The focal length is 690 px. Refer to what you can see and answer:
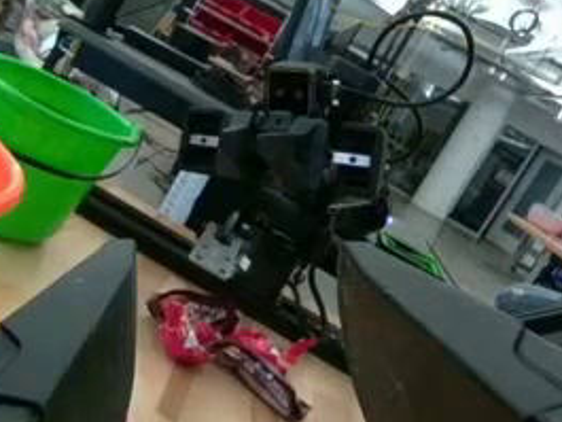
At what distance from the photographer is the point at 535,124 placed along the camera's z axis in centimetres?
531.7

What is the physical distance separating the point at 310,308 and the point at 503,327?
783 millimetres

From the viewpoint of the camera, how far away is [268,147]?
557mm

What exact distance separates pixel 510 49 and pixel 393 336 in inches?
209.00

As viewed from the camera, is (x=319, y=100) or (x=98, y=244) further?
(x=98, y=244)

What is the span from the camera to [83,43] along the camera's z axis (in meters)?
1.084

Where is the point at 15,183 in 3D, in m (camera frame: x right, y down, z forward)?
(-0.142, -0.014, 0.352)

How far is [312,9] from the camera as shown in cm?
115.2

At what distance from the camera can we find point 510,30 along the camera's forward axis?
4.993 metres

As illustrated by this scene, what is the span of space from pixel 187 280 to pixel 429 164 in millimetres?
4965

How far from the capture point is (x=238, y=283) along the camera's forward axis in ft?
2.566

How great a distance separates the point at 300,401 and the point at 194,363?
99mm

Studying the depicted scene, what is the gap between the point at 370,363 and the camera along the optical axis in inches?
3.80

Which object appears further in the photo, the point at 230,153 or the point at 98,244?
the point at 98,244

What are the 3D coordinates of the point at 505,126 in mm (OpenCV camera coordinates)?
(1646, -644, 5381)

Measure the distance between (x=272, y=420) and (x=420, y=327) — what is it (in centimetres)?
53.3

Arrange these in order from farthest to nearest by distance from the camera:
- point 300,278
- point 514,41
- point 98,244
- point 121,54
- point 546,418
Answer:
1. point 514,41
2. point 121,54
3. point 300,278
4. point 98,244
5. point 546,418

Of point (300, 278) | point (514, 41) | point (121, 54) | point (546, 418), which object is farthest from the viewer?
point (514, 41)

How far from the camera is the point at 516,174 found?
537.7 centimetres

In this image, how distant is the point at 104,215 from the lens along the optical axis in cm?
76.6

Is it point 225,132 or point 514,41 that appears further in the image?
point 514,41

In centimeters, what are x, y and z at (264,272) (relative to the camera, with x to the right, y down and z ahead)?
(-2.2, 6.7, 77.9)

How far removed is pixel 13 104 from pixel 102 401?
0.504 metres
